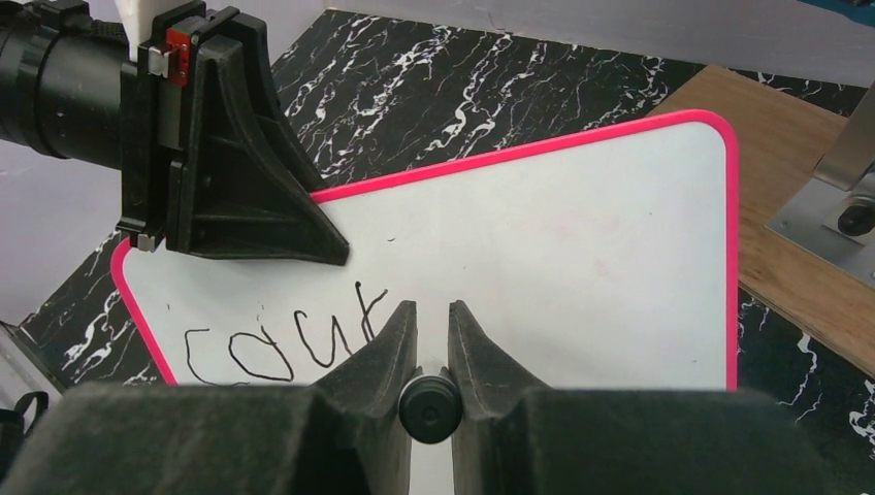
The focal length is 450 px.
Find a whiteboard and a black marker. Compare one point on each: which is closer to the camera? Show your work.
Whiteboard: at (570, 231), depth ≈ 24.0 cm
Black marker: at (429, 404), depth ≈ 10.1 cm
Compare the depths: 10.1 < 24.0
Closer: black marker
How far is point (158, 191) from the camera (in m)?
0.193
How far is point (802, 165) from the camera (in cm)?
43.3
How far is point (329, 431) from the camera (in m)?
0.041
